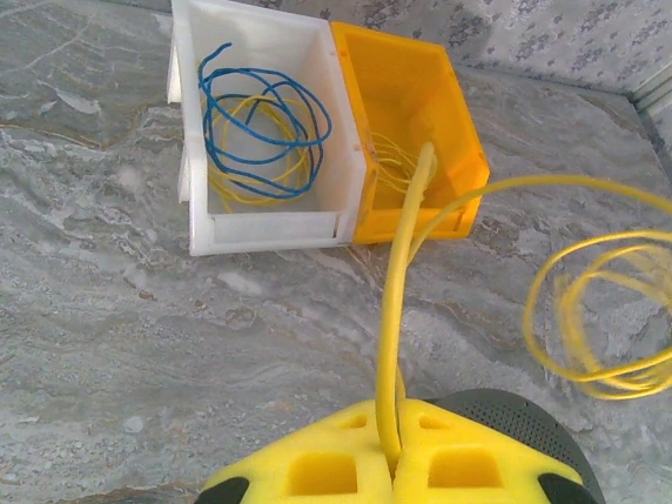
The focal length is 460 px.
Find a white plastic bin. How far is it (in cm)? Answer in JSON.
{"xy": [288, 44], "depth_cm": 37.6}
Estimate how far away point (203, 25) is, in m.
0.33
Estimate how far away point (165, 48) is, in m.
0.39
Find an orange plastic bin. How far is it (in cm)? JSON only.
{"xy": [401, 81], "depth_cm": 45.5}
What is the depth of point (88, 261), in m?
0.30
